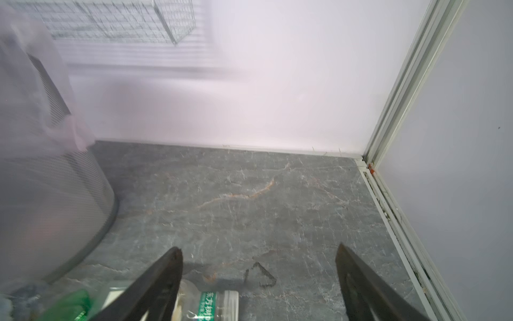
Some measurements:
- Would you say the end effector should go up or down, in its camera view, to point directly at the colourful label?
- down
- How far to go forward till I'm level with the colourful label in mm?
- ~61 mm
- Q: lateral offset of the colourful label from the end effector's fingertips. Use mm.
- left 61 mm
